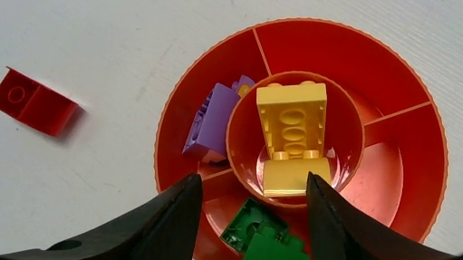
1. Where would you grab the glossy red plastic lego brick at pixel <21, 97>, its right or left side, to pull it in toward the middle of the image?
right
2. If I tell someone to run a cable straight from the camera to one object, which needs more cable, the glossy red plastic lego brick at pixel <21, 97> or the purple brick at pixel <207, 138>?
the glossy red plastic lego brick
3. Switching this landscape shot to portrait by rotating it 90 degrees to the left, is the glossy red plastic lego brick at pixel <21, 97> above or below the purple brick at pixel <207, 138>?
below
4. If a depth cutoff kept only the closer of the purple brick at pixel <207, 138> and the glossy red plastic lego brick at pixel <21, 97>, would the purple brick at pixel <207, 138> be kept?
yes
